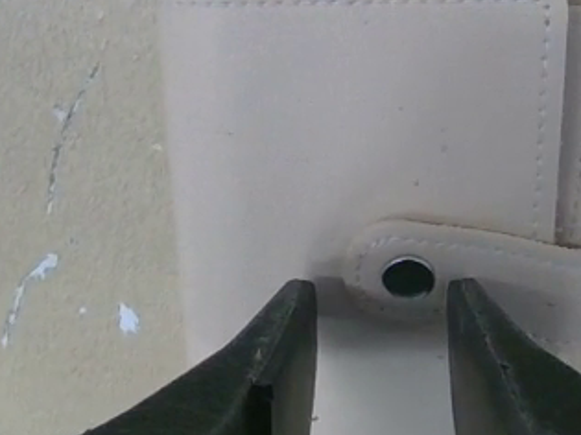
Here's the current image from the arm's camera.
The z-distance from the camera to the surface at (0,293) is 193 millimetres.
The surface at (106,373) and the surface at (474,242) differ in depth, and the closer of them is the surface at (474,242).
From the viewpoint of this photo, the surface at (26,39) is 166 millimetres away.
